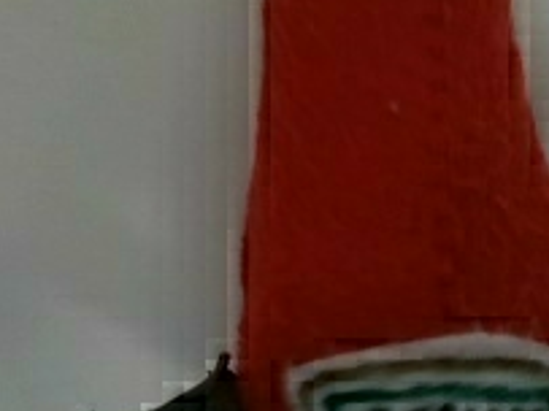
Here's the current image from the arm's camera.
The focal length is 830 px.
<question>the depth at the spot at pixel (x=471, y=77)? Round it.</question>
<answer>That's 16 cm.</answer>
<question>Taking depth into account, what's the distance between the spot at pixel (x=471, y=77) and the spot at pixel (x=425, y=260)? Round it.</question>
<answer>Around 4 cm.</answer>
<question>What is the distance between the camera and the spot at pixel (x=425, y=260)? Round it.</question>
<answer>It's roughly 15 cm from the lens.</answer>
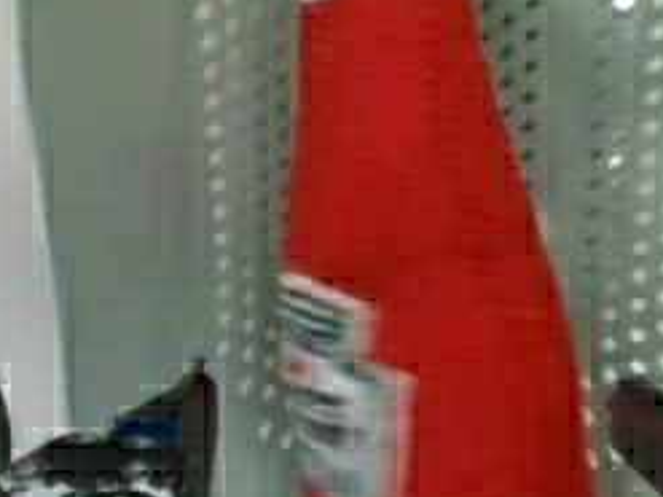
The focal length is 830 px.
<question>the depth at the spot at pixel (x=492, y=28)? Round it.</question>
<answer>That's 20 cm.</answer>
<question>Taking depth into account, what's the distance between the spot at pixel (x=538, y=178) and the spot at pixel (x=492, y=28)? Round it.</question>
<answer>Around 4 cm.</answer>
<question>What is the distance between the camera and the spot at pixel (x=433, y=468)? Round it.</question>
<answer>It's roughly 20 cm from the lens.</answer>
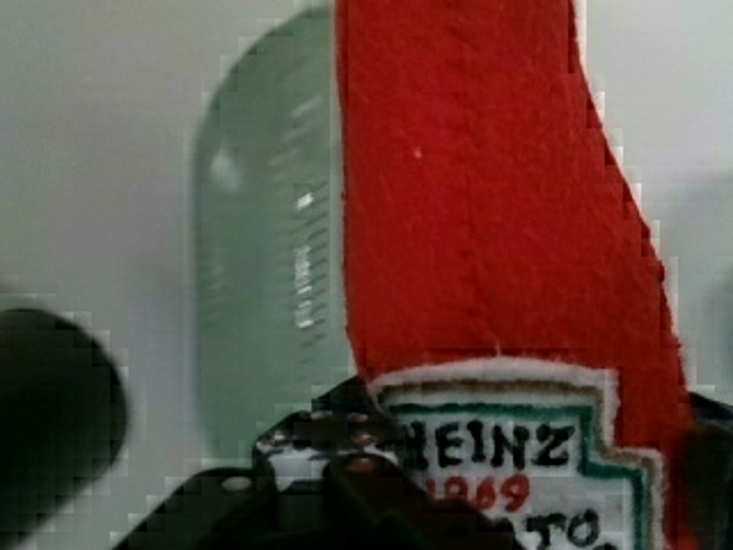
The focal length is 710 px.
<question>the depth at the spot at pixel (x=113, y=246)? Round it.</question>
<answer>That's 35 cm.</answer>
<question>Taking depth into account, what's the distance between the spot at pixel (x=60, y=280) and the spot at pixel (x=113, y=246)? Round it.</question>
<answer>Around 3 cm.</answer>
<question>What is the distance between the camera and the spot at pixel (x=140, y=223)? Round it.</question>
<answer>It's roughly 35 cm from the lens.</answer>
